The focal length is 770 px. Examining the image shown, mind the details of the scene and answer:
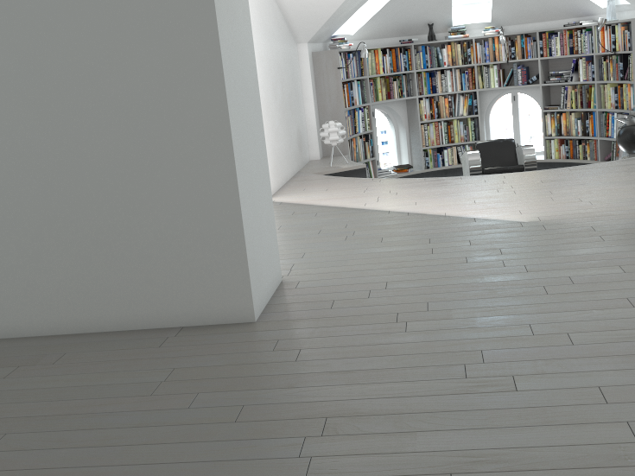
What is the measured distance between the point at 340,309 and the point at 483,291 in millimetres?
722

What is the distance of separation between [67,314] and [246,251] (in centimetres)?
98

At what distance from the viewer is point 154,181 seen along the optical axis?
146 inches

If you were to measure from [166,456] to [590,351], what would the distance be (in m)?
1.63

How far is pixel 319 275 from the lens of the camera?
448 centimetres

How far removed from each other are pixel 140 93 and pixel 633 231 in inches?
119

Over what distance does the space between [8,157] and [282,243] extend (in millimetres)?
2093

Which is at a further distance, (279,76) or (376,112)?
(376,112)

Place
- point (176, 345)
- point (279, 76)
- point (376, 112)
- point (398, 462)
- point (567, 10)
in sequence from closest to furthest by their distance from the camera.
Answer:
1. point (398, 462)
2. point (176, 345)
3. point (279, 76)
4. point (567, 10)
5. point (376, 112)

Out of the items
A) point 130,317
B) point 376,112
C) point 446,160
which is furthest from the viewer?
point 376,112

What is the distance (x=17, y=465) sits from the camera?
2645 mm

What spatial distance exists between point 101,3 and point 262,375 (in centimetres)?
185

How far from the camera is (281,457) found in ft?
8.12

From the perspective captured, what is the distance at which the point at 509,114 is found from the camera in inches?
1352

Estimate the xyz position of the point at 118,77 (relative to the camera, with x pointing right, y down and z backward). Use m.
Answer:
(-0.93, -0.76, -3.60)

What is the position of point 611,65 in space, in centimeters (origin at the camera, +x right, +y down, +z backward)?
(390, -229, -989)

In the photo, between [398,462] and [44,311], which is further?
[44,311]

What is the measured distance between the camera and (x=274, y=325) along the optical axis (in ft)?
12.2

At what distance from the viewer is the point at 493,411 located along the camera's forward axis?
259cm

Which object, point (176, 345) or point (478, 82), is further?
point (478, 82)

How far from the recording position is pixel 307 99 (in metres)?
9.61

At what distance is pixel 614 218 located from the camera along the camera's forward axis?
5.01 m

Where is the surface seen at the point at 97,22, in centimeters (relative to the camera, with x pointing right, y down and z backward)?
(-102, -100, -355)
